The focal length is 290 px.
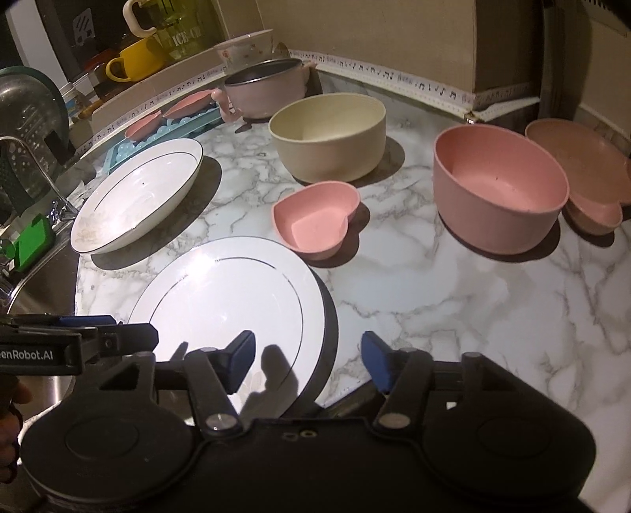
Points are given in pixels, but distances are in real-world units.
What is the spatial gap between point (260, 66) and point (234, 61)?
47mm

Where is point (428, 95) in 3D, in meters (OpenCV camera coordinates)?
(0.124, -0.180, 0.250)

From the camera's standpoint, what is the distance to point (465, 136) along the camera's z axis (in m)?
0.20

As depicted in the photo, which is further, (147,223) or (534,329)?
(147,223)

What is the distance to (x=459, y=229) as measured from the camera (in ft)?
0.64

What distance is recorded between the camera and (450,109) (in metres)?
0.23

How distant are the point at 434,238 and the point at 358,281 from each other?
0.07m

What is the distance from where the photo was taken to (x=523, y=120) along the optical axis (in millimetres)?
242

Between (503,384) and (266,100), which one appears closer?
(503,384)

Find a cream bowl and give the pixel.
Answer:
[329,136]

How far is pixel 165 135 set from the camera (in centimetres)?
39.7

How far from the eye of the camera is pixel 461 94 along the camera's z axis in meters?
0.22

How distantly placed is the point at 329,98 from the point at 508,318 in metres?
0.28

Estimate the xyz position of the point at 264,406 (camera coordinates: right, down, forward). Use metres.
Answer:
(-0.026, 0.079, 0.155)

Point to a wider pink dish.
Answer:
(584,161)

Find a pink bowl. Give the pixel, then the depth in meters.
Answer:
(499, 185), 0.221 meters

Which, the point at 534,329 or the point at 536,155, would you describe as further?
the point at 536,155

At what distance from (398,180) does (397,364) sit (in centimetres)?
21.3

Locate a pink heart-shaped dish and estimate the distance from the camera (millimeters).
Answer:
(316, 219), 243 millimeters

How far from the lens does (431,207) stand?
9.13 inches

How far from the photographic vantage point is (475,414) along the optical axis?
5.3 centimetres
